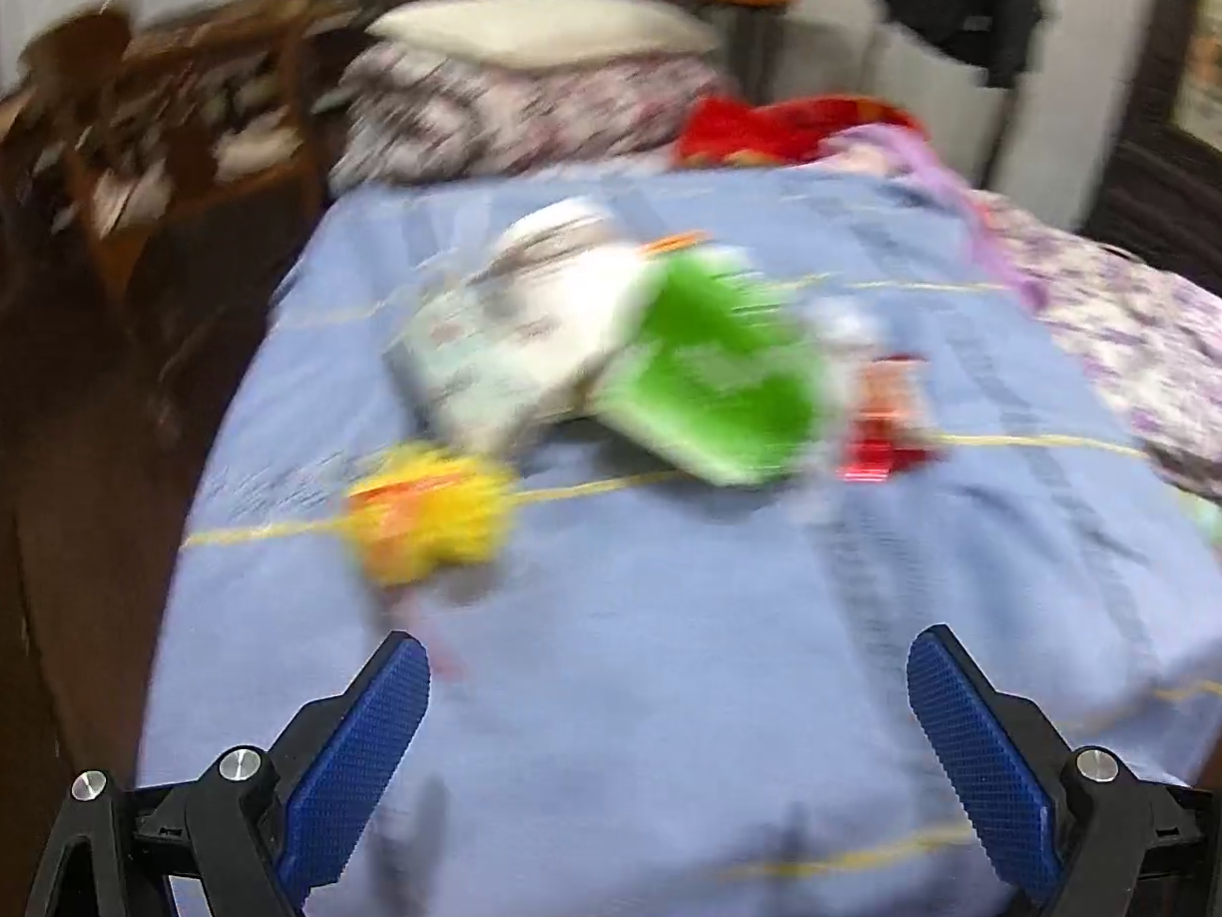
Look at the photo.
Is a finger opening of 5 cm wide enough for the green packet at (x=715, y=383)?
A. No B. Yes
A
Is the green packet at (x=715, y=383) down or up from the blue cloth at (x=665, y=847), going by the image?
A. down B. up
B
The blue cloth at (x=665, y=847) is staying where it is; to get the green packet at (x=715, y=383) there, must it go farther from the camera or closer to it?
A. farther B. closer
B
